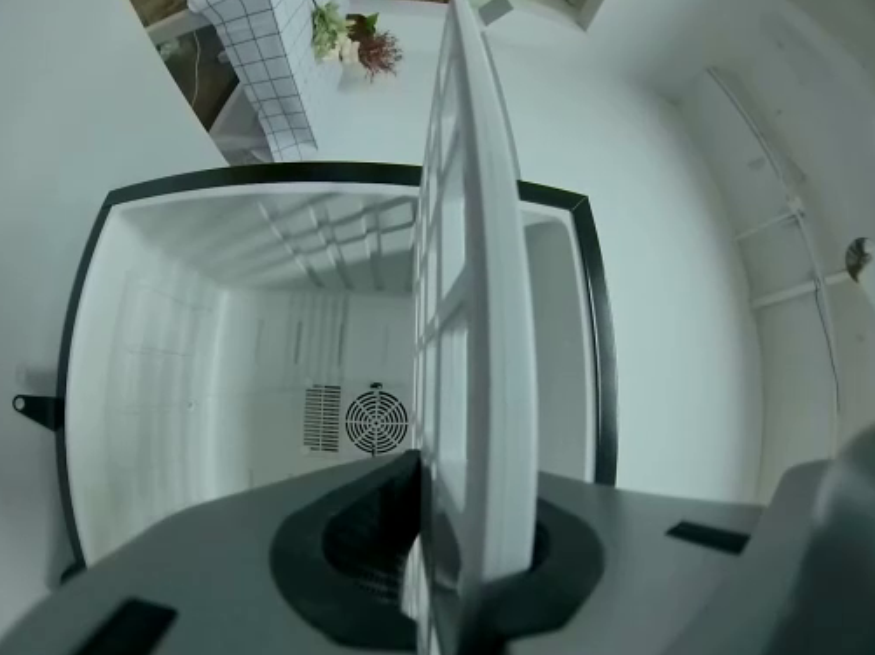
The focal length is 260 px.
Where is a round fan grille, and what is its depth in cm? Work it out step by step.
Position in the image: (374, 418)
Edge pixels: (354, 444), (398, 400)
Apparent size = sqrt((398 - 354)**2 + (444 - 400)**2) = 62 px
Physical size ~ 8.2 cm
Depth = focal length * physical size / apparent size = 260 * 8.2 / 62 = 34.4 cm
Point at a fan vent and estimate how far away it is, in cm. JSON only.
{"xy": [323, 399], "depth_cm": 33.7}
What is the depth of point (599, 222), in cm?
86.6
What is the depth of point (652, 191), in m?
0.96
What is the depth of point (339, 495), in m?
0.07
